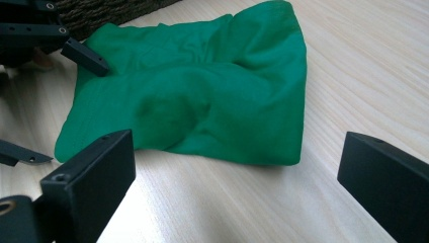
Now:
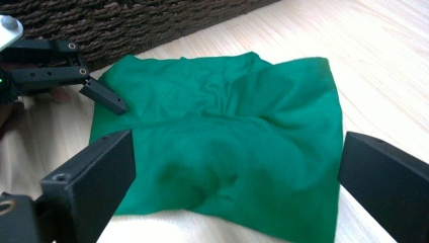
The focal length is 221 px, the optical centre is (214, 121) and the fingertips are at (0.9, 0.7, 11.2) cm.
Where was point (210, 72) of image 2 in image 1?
[187, 35]
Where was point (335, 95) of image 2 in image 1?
[300, 35]
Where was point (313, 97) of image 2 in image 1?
[279, 38]
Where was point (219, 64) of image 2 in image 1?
[195, 28]
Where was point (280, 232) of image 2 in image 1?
[253, 155]
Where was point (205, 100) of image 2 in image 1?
[183, 57]
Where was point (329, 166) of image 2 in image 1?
[293, 85]
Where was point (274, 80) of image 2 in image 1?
[243, 25]
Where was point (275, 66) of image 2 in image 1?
[243, 12]
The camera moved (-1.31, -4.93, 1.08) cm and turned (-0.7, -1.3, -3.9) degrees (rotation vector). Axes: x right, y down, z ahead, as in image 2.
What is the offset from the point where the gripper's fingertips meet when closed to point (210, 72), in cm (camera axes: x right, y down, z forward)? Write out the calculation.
Same point in image 1: (187, 35)
Lens distortion: small
With the camera's turn undone = (187, 35) rotated by (0.7, 1.3, 3.9) degrees = (198, 31)
Shift in y = 31 − 72 = -41 px
Pixels from centre = 31 − 121 = -90 px
Depth = (focal length × move down − pixels from centre × move ahead) / shift = (221 × (-4.93) − (-90) × 1.08) / (-41) = (-1089.53 − (-97.2)) / (-41) = -992.33 / (-41) = 24.2 cm
Right of the camera = (x − centre x) × depth / focal length = (210 − 214) × 24.2 / 221 = -0.4 cm
Down from the camera = (y − centre y) × depth / focal length = (72 − 121) × 24.2 / 221 = -5.4 cm
Offset = (right, down, depth) − fingertips = (-0.4, -5.4, 24.2) − (0.9, 0.7, 11.2) = (-1.3, -6.1, 13.0) cm
Between the fingers? no
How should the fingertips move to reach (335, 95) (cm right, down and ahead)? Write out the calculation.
Same point in image 1: (300, 35)
Lens distortion: small
With the camera's turn undone = (300, 35) rotated by (0.7, 1.3, 3.9) degrees = (312, 37)
Shift in y = 37 − 95 = -58 px
Pixels from centre = 37 − 121 = -84 px
Depth = (focal length × move down − pixels from centre × move ahead) / shift = (221 × (-4.93) − (-84) × 1.08) / (-58) = (-1089.53 − (-90.72)) / (-58) = -998.81 / (-58) = 17.2 cm
Right of the camera = (x − centre x) × depth / focal length = (335 − 214) × 17.2 / 221 = 9.4 cm
Down from the camera = (y − centre y) × depth / focal length = (95 − 121) × 17.2 / 221 = -2.0 cm
Offset = (right, down, depth) − fingertips = (9.4, -2.0, 17.2) − (0.9, 0.7, 11.2) = (8.5, -2.7, 6.0) cm
Between the fingers? no
